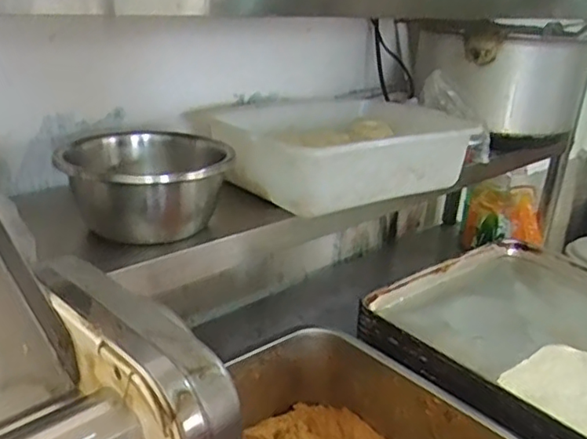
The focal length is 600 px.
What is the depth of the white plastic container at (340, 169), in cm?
85.5
